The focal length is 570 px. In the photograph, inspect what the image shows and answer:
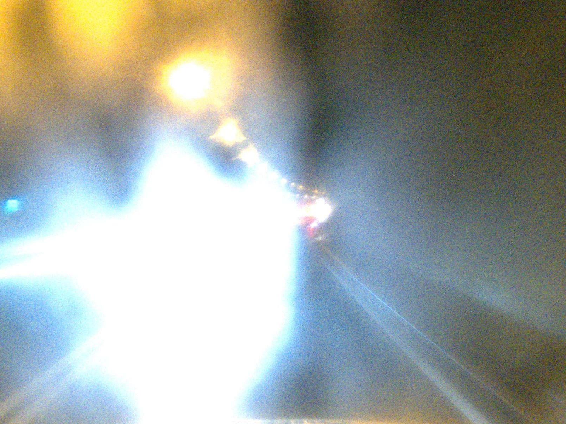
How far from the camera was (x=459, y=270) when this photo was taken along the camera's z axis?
380 inches

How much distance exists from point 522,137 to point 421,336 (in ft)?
9.64

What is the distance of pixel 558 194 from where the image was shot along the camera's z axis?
22.0 feet

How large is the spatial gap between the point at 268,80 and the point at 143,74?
3551mm

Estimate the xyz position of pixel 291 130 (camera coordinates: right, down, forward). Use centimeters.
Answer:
(40, -367, 2683)

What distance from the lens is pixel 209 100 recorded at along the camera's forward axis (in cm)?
1948

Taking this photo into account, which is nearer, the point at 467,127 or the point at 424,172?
the point at 467,127

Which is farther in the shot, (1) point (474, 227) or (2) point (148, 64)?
(2) point (148, 64)

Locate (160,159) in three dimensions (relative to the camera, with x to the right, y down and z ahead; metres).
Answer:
(-6.81, -2.79, 31.55)

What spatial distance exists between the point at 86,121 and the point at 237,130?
27.7 ft

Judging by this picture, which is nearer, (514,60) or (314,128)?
(514,60)

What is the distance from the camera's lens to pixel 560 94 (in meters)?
6.55

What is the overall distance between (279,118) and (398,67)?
1102 centimetres

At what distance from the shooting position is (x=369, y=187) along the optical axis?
66.6ft

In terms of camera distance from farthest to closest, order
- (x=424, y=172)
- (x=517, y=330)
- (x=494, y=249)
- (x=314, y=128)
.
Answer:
(x=314, y=128) → (x=424, y=172) → (x=494, y=249) → (x=517, y=330)

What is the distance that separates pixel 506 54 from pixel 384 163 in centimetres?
913

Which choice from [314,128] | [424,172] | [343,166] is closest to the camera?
[424,172]

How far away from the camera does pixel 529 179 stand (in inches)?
291

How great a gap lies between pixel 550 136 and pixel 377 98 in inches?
354

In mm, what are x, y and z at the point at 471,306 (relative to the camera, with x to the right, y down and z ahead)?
(2851, 1358, 8697)

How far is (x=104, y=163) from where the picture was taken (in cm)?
2296

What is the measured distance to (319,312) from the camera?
889 cm

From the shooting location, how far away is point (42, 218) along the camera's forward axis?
17035 millimetres
